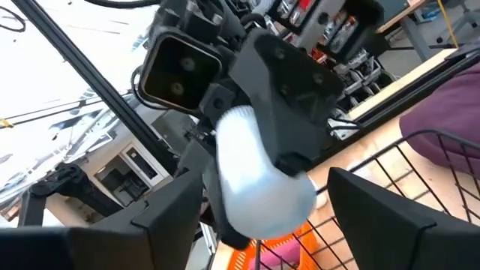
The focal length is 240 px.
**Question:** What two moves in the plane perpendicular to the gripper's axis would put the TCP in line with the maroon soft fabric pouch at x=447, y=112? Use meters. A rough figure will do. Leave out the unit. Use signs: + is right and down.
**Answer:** (0.27, 0.03)

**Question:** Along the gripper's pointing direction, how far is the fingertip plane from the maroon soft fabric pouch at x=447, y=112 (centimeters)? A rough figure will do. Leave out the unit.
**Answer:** 22

